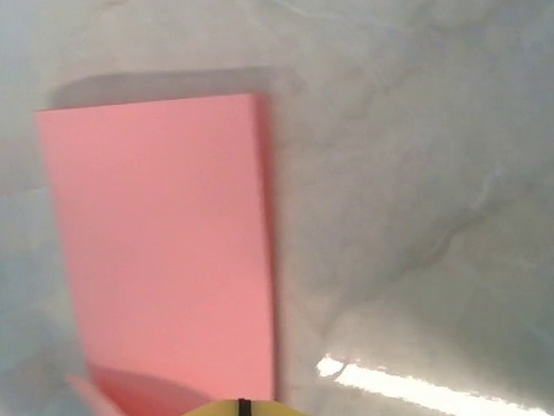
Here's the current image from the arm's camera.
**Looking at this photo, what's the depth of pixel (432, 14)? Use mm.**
92 millimeters

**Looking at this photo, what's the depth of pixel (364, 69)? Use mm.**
101 millimeters

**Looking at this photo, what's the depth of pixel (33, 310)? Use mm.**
208 millimeters

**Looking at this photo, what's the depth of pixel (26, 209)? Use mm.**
192 millimeters

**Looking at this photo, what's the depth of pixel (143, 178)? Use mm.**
146 millimeters

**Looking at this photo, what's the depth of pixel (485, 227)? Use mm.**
94 millimeters

